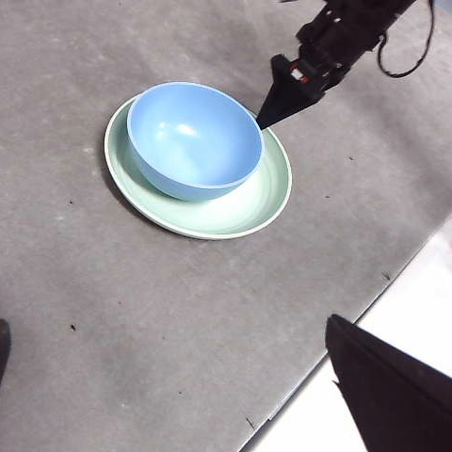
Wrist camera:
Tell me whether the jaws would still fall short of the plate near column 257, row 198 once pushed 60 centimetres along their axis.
no
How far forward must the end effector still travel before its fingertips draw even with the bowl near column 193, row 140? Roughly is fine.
That'd be 15 inches.
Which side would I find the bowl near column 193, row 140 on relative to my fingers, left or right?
Right, I think.
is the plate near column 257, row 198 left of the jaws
no
